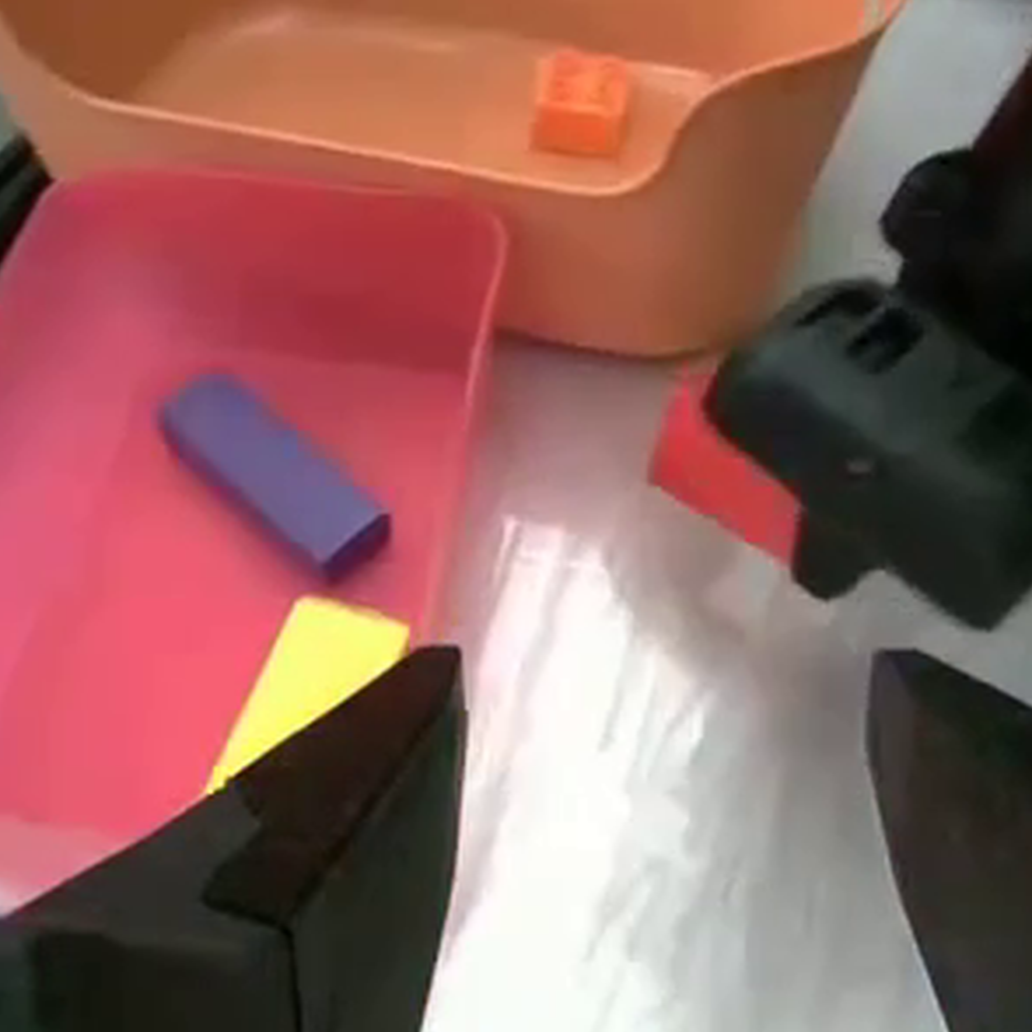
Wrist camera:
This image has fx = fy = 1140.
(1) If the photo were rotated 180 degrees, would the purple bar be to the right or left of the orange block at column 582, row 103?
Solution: right
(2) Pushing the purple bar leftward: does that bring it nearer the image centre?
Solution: no
